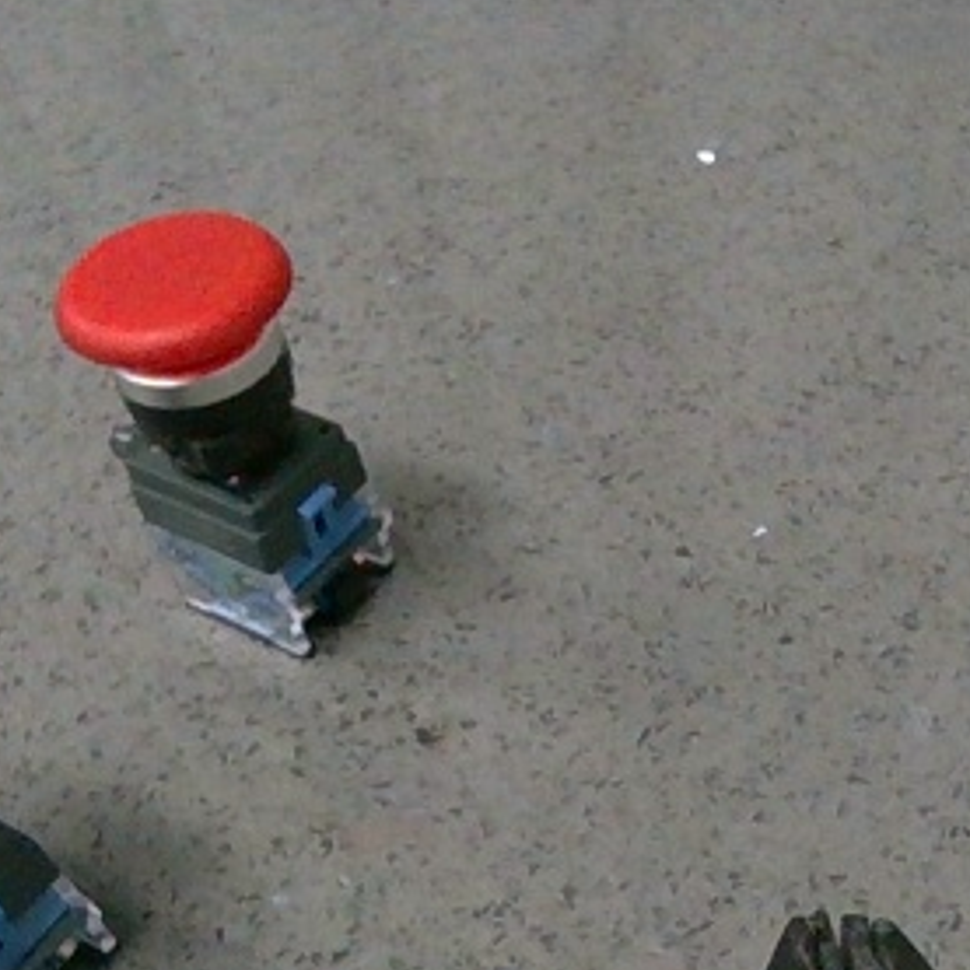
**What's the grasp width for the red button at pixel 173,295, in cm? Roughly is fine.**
4 cm

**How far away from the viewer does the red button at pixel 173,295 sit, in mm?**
220 mm

